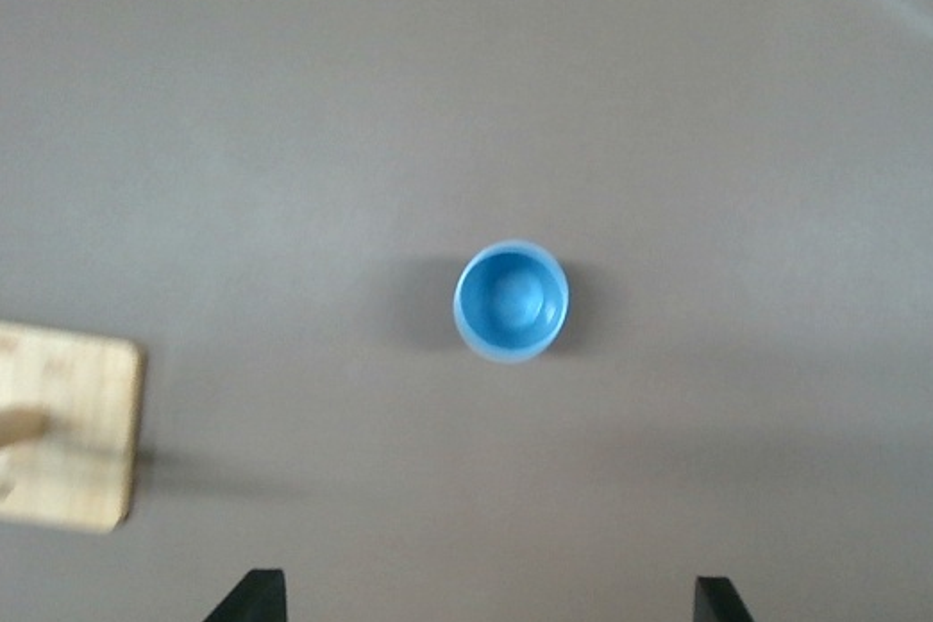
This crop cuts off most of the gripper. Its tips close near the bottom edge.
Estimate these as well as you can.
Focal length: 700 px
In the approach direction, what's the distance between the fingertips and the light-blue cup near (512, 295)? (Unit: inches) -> roughly 16.5 in
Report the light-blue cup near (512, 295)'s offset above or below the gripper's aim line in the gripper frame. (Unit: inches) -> 2.9 in up
